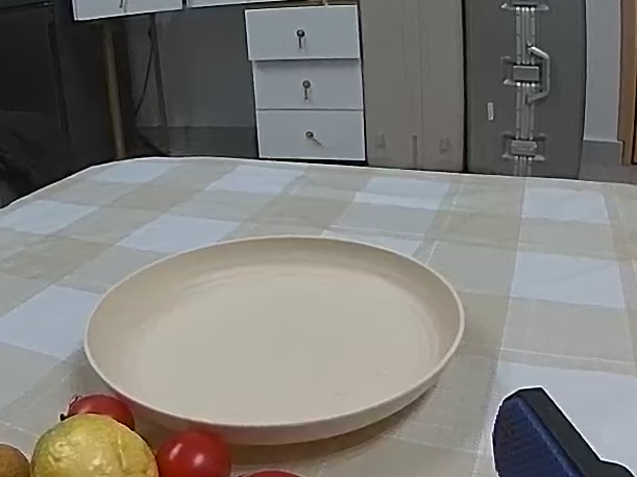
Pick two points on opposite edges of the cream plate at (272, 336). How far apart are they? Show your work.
Actual span ≈ 20.7 cm
Opposite edges: (85, 348), (461, 332)
Apparent span = √((461 − 85)² + (348 − 332)²) = 376 px
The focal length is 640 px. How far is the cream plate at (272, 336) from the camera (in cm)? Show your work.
Depth = focal length × actual span ÷ apparent span = 640 × 20.7 ÷ 376 = 35.2 cm
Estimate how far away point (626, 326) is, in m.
0.34
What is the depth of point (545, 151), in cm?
177.6
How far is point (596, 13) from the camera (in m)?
1.98
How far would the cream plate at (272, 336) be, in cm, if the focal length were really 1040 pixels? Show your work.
Depth = focal length × actual span ÷ apparent span = 1040 × 20.7 ÷ 376 = 57.3 cm
